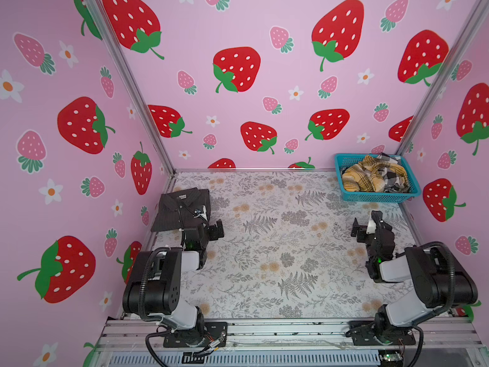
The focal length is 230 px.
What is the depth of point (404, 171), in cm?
108.2
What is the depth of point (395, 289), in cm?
84.8
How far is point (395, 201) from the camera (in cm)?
107.4
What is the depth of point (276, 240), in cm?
97.5
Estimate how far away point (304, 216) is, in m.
1.05
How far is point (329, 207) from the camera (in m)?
1.08
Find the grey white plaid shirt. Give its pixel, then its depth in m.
(393, 182), 1.015 m
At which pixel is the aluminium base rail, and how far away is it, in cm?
(448, 341), 73.8 cm
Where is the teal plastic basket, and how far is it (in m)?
(350, 196), 1.055 m
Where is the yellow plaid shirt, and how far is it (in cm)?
(364, 176), 105.6 cm
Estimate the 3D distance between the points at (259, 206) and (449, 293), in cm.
75.8
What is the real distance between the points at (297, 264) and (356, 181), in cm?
46.3
